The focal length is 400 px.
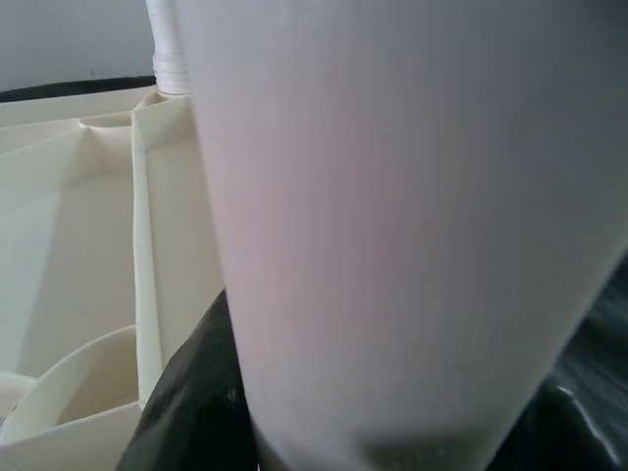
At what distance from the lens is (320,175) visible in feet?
0.148

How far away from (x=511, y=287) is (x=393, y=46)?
0.107 ft

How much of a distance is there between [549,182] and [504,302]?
18 millimetres

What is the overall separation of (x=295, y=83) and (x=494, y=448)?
0.061 m

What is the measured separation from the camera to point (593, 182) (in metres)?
0.041

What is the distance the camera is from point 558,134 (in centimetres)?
3.8

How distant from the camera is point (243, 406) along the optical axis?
0.060 metres

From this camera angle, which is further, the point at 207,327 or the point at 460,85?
the point at 207,327

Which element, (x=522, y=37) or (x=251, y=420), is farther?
(x=251, y=420)

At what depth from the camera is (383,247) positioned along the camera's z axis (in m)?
0.048

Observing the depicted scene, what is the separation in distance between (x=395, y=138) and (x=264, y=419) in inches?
1.81

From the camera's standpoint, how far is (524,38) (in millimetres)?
35

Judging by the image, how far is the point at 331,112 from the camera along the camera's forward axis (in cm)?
4.2

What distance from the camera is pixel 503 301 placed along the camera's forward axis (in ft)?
0.167

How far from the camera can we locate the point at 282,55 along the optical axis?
4.0 centimetres

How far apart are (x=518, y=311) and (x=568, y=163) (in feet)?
0.071

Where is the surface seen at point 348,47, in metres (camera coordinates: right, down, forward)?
(0.003, -0.018, 0.039)

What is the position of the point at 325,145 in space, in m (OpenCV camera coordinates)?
(0.001, -0.010, 0.044)

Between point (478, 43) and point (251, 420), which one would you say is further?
point (251, 420)

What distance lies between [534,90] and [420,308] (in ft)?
0.091

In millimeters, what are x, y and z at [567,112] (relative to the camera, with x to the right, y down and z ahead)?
(24, -11, 37)
